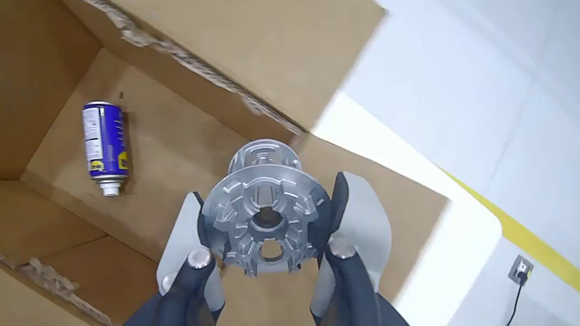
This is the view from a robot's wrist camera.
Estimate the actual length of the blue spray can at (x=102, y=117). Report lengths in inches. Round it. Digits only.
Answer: 5
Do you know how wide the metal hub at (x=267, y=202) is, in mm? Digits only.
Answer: 43
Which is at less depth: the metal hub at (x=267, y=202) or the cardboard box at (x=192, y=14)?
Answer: metal hub
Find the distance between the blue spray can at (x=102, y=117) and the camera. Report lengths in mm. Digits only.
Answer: 309
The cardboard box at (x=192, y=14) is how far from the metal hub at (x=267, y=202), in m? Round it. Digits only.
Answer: 0.19
